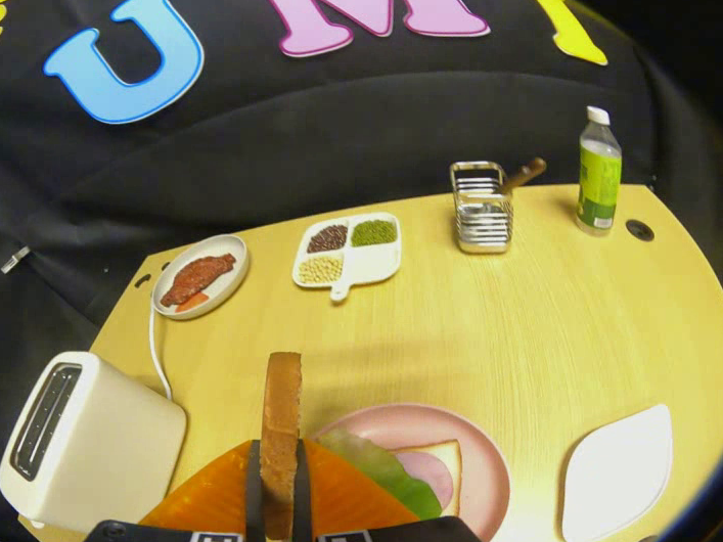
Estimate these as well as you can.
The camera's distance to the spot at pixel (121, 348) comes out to 0.481 meters.
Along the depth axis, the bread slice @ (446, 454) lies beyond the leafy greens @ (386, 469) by 0.054 meters.
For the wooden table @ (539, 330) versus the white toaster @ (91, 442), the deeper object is the wooden table.
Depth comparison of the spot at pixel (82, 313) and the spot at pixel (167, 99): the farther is the spot at pixel (82, 313).
